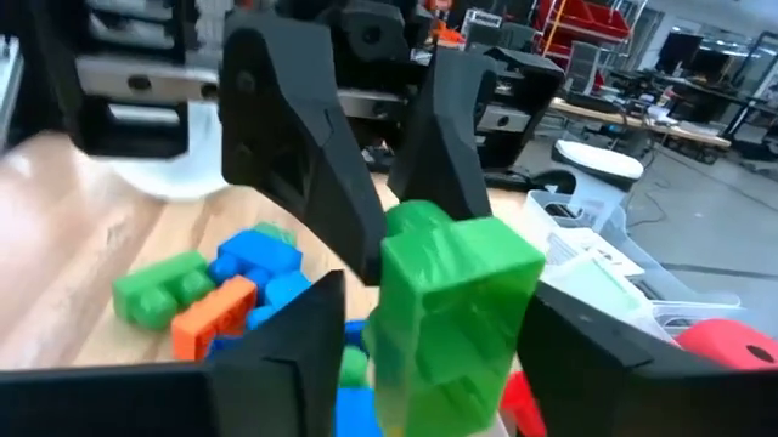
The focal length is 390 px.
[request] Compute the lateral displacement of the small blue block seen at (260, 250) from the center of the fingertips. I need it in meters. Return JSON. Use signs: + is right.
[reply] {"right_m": -0.127}
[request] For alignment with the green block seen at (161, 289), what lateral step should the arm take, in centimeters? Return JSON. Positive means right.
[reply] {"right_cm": -18.2}
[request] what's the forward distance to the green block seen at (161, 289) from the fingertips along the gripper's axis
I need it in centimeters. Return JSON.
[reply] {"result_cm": 15.5}
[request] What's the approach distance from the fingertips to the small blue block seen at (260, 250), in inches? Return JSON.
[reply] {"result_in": 8.6}
